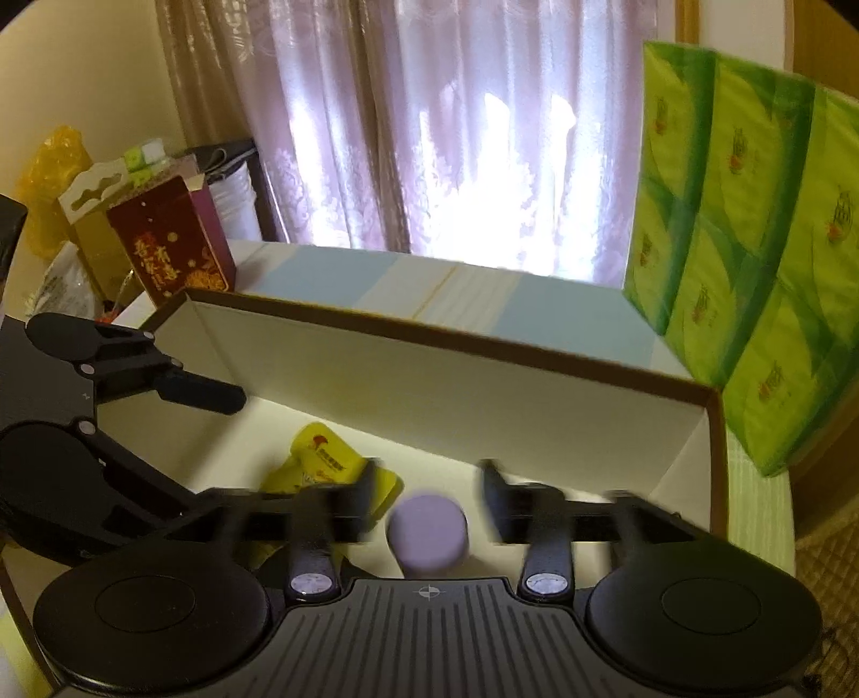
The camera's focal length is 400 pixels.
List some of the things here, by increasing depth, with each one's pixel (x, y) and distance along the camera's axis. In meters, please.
green tissue pack: [678, 78], 0.192 m
white box: [431, 403], 0.227 m
green tissue pack: [723, 288], 0.233 m
yellow snack packet: [318, 455], 0.258 m
green tissue pack: [662, 223], 0.285 m
pink curtain: [505, 133], 1.039 m
white bucket: [234, 196], 1.224 m

